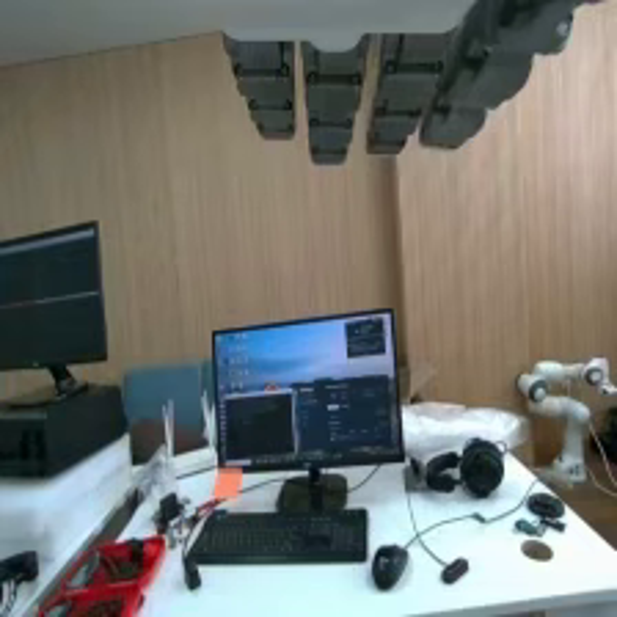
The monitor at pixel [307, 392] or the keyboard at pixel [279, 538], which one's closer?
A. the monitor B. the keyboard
B. the keyboard
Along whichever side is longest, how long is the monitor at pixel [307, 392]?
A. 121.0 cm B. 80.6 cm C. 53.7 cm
C. 53.7 cm
